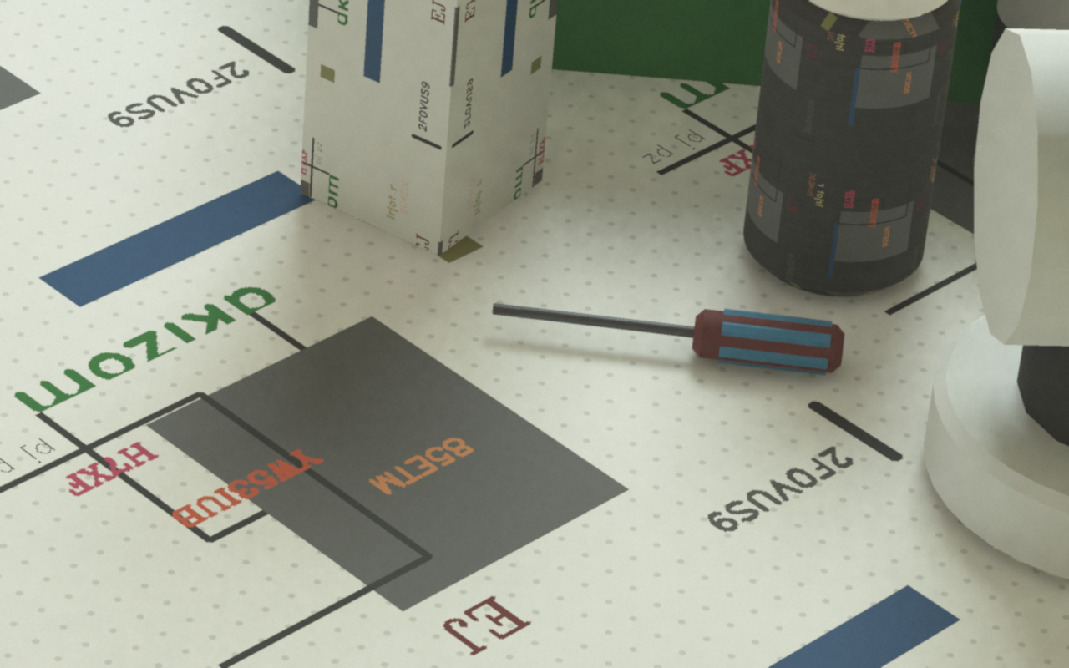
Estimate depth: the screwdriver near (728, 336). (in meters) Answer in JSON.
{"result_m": 1.58}
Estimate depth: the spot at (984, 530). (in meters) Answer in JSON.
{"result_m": 1.51}
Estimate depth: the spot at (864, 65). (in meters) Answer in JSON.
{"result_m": 1.56}
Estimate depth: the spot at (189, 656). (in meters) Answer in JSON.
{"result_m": 1.43}
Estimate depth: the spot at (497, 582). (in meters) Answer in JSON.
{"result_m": 1.47}
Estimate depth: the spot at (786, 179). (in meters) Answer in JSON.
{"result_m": 1.60}
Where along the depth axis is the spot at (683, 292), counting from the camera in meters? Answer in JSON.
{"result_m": 1.62}
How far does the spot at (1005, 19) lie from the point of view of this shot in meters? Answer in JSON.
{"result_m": 1.66}
